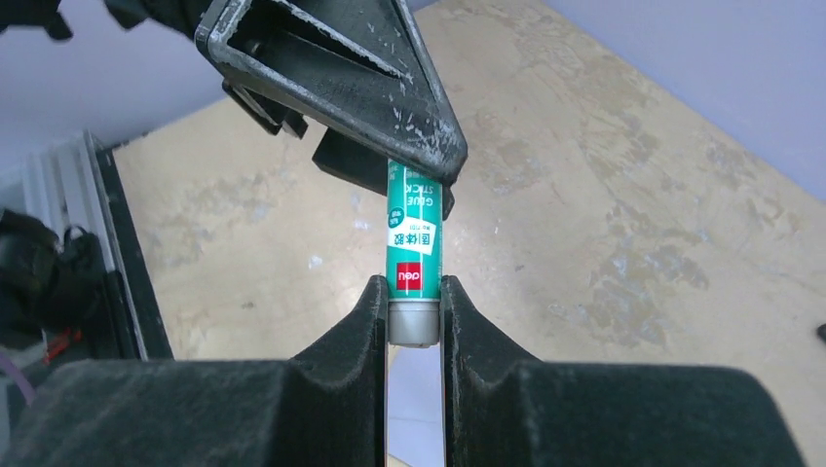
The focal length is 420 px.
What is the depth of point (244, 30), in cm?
12.9
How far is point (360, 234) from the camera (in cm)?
50.7
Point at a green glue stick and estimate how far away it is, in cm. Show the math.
Location: (414, 192)
Endpoints: (387, 253), (441, 253)
Size in pixels = 441 - 387 = 54 px
True size ≈ 1.8 cm
Distance = focal length × true size / size in pixels = 420 × 1.8 / 54 = 14.0 cm
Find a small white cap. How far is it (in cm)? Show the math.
Location: (414, 315)
Endpoints: (414, 302), (414, 346)
Size in pixels = 346 - 302 = 44 px
True size ≈ 1.4 cm
Distance = focal length × true size / size in pixels = 420 × 1.4 / 44 = 13.4 cm
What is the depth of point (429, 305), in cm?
13.7
